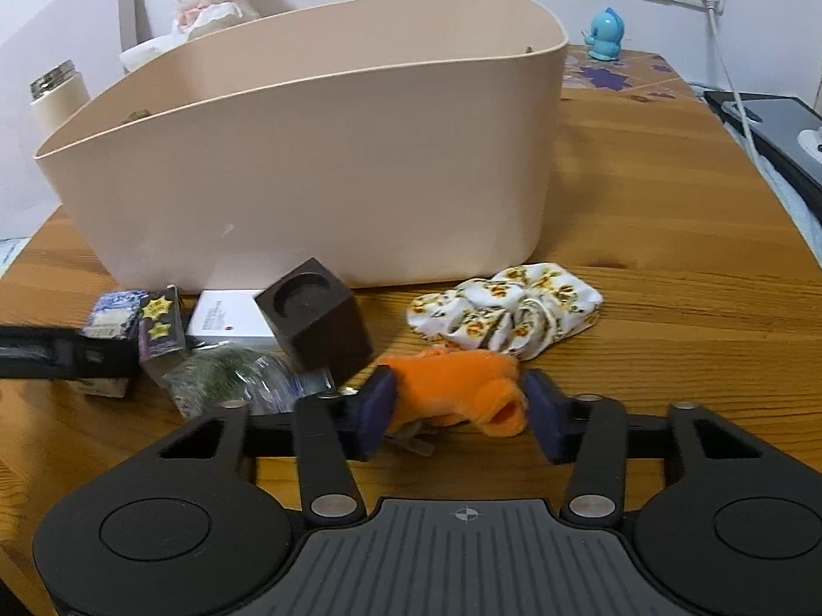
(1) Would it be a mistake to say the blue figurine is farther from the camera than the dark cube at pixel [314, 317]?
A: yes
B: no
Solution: B
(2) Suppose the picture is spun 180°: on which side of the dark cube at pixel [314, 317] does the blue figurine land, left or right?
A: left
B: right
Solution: A
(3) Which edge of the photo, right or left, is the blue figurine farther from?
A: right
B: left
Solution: B
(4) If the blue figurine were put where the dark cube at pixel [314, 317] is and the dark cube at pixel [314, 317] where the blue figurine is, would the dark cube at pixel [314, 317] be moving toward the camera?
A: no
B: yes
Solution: A
